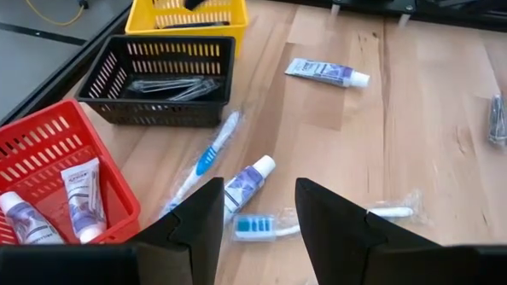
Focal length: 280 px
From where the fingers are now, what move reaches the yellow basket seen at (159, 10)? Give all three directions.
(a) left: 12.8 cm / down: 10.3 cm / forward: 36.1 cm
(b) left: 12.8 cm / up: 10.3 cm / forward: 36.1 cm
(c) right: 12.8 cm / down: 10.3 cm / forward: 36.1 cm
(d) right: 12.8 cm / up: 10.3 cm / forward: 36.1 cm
b
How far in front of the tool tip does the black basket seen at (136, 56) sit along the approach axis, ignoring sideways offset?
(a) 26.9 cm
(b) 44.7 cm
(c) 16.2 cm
a
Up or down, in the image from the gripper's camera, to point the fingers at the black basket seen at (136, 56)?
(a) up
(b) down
a
